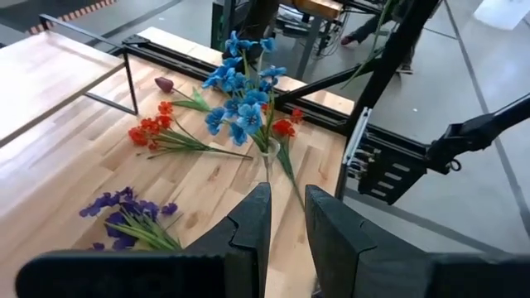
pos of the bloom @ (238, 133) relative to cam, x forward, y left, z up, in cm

(33.6, 3.6, 2.2)

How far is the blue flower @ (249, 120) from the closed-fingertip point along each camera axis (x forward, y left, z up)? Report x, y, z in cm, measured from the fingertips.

(20.6, 3.0, 5.5)

